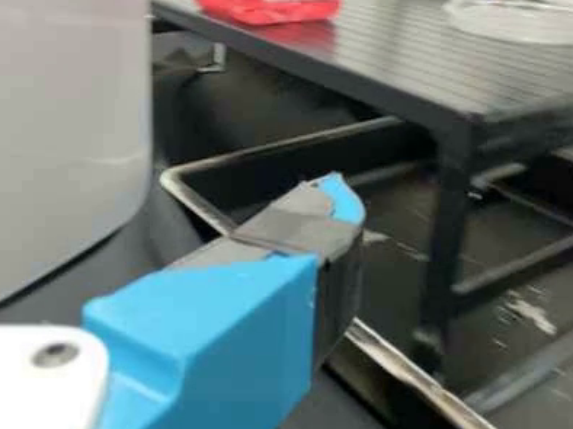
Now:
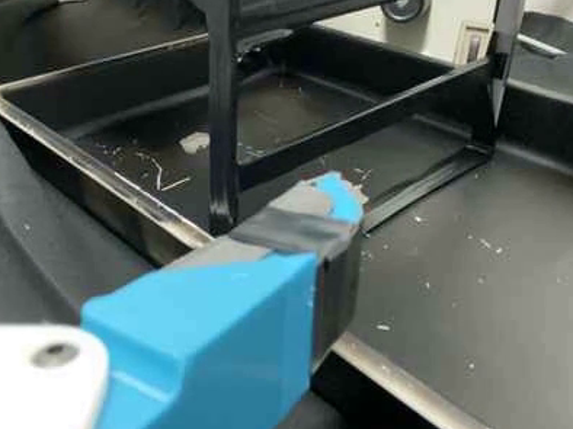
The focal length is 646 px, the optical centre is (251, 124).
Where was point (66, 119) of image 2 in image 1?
[228, 202]
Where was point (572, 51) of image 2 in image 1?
out of view
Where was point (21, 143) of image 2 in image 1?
[198, 228]
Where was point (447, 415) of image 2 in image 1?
out of view
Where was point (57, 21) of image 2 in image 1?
[201, 91]
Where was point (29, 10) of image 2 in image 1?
[179, 81]
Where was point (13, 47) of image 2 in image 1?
[166, 118]
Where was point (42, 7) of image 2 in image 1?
[188, 78]
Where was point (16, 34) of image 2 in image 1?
[168, 105]
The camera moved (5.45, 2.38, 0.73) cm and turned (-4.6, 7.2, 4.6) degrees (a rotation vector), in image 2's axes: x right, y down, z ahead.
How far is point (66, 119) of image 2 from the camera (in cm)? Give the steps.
In image 1: (228, 202)
Lens distortion: small
Corrected for the turn = (228, 202) rotated by (4.6, -7.2, -4.6) degrees = (151, 155)
Shift in x = 151 - 66 = 85 px
Pixels from centre = 151 - 251 = -100 px
Depth = (focal length × move right - pixels from centre × move ahead) / shift = (646 × 5.45 - (-100) × 0.73) / 85 = (3520.7 - (-73)) / 85 = 3593.7 / 85 = 42.3 cm
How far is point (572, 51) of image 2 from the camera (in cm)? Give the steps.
In image 1: out of view, so can't triangulate
Depth by eye ≈ 61.1 cm
